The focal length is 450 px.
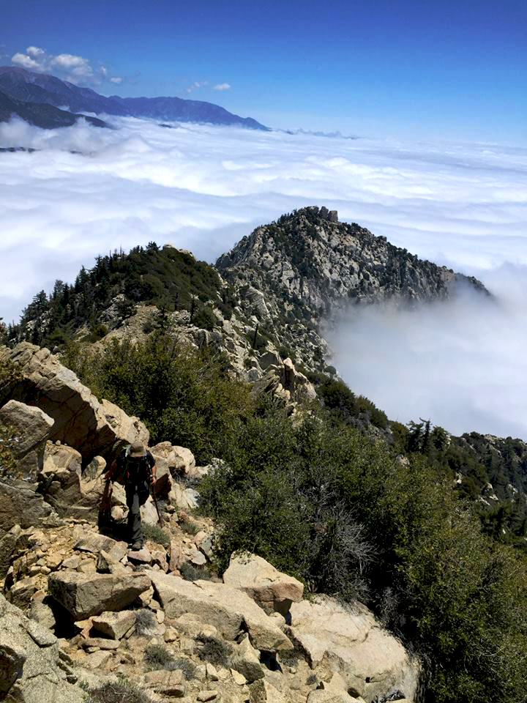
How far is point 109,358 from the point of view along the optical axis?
24375 millimetres

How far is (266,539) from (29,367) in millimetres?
7677

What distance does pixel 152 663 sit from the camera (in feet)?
21.9

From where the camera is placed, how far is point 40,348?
12461 mm

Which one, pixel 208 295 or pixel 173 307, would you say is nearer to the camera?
pixel 173 307

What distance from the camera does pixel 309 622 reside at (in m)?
10.6

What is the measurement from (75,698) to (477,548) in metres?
13.7

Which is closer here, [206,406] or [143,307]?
[206,406]

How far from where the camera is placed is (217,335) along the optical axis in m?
56.2

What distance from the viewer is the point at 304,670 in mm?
8531

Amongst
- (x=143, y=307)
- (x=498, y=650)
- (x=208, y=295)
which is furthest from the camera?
(x=208, y=295)

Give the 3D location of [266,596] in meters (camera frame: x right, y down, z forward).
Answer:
(0.06, 5.29, 9.81)

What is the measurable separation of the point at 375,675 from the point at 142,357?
55.2 feet

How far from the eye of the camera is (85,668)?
20.2ft

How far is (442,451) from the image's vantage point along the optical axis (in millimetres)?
75875

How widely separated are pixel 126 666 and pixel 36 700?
200 cm

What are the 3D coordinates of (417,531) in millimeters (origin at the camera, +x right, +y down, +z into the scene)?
(5037, 5874, 14859)

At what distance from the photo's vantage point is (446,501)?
1728cm

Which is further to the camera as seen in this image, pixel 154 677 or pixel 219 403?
pixel 219 403

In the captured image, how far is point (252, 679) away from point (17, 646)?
13.8 feet

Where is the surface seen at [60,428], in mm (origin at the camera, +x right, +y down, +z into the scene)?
(-5031, 1913, 11258)

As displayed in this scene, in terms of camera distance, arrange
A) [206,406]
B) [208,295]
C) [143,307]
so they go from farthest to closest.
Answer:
1. [208,295]
2. [143,307]
3. [206,406]

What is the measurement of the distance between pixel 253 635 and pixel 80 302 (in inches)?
2651
